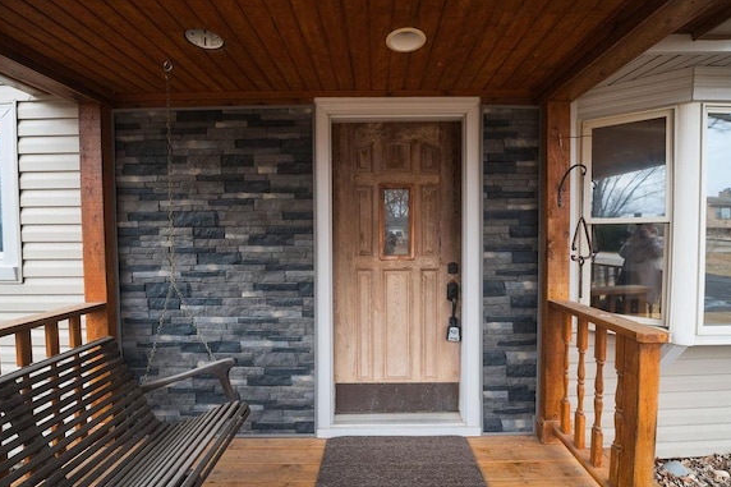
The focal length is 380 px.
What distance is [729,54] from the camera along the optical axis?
7.05ft

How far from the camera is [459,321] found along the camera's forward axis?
98.4 inches

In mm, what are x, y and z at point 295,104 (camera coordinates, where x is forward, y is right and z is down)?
(2344, -423, -847)

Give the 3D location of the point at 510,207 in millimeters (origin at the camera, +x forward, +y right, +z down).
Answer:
(2323, 886, -218)

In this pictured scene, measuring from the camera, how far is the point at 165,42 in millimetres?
1769

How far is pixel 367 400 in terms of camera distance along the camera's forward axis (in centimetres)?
257

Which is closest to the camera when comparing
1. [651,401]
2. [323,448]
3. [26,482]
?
[26,482]

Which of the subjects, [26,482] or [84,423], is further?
[84,423]

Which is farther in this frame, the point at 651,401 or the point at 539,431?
the point at 539,431

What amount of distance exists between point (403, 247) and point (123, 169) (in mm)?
1819

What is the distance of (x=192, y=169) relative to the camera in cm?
236

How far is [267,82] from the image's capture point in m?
2.21

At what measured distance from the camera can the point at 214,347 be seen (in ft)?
7.77

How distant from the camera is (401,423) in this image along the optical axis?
7.85 feet

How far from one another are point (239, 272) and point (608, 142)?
2.52 meters

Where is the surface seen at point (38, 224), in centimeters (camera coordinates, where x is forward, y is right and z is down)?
(249, -210, -12)

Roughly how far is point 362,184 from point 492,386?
1.52 metres

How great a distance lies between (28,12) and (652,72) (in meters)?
3.18

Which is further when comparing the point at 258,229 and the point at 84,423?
the point at 258,229

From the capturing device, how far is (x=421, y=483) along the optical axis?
188 cm

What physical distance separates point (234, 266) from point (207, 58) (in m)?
1.15

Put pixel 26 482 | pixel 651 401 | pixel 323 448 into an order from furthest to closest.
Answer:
pixel 323 448, pixel 651 401, pixel 26 482

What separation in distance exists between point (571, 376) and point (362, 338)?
1.43 meters
